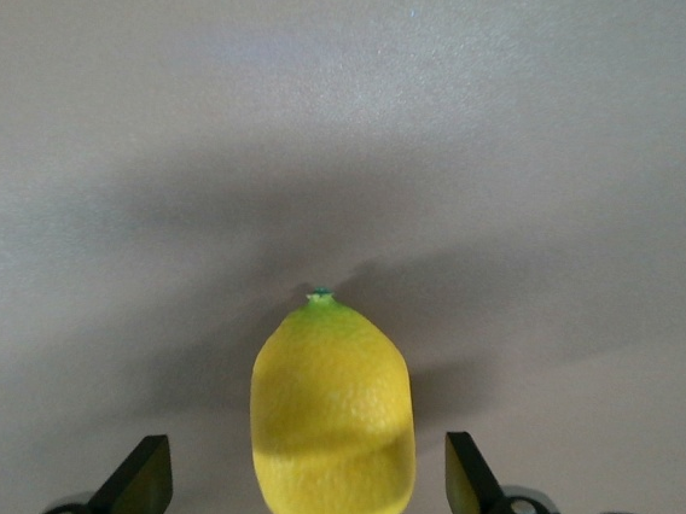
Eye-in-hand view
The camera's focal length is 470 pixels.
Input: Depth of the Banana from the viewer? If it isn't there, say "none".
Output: none
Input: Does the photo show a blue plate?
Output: No.
Input: Camera distance of the point at (283,202)?
Output: 0.179 m.
Input: Locate the lemon and estimate the distance from the camera (meters). If it isn't there, say "none".
Output: (333,419), 0.141 m
